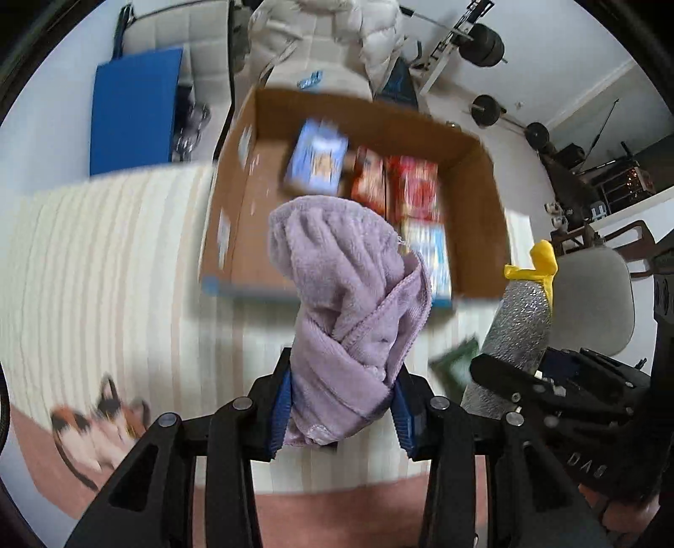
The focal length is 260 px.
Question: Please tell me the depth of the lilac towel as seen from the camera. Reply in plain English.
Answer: It's roughly 8.6 cm from the lens.

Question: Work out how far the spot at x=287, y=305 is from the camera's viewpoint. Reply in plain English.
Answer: Its depth is about 30.9 cm.

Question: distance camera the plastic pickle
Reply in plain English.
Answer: I don't see the plastic pickle anywhere in the frame.

